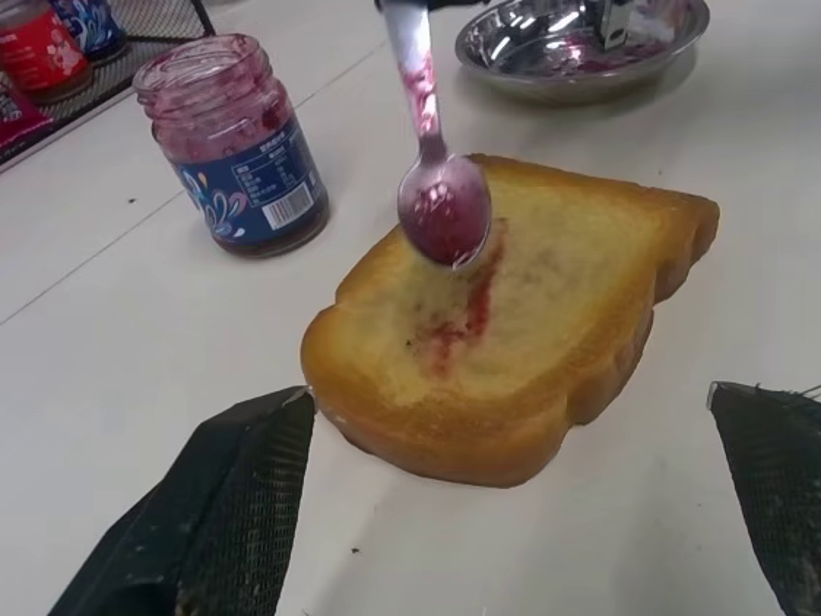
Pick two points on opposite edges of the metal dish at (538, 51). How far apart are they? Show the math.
True span ~ 12.5 cm
Opposite edges: (456, 51), (682, 51)
Apparent span = 682 - 456 = 226 px
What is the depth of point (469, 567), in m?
0.16
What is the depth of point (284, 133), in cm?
24.5
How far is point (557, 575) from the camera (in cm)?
15.6
